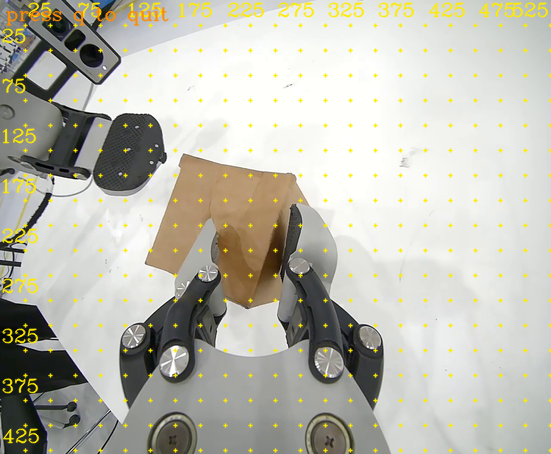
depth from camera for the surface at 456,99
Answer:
15.8 cm
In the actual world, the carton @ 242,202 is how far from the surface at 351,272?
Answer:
10.7 cm
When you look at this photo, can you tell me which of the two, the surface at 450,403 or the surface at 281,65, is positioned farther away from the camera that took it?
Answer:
the surface at 281,65
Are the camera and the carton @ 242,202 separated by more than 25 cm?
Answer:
nope
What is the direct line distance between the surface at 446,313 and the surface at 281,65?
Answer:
30.4 cm
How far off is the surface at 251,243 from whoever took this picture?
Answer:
11.5 cm
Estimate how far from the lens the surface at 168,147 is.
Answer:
30.7 cm
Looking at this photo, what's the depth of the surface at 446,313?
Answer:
13.2 cm
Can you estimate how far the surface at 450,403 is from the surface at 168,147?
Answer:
39.8 cm
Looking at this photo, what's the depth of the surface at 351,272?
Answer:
16.4 cm
